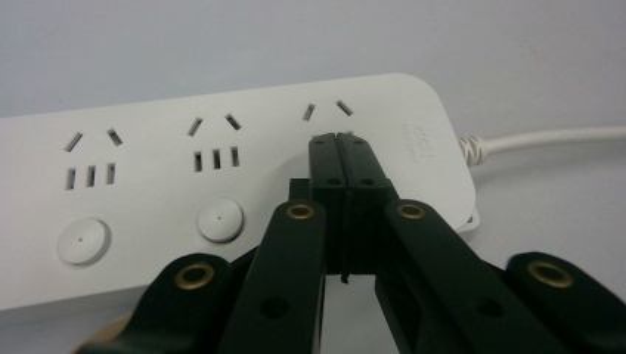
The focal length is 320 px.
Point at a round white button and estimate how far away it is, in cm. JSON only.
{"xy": [220, 220], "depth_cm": 10.2}
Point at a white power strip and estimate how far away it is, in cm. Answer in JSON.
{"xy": [183, 183], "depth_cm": 10.8}
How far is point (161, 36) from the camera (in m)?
0.179
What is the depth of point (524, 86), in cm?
17.3
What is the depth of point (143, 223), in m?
0.102
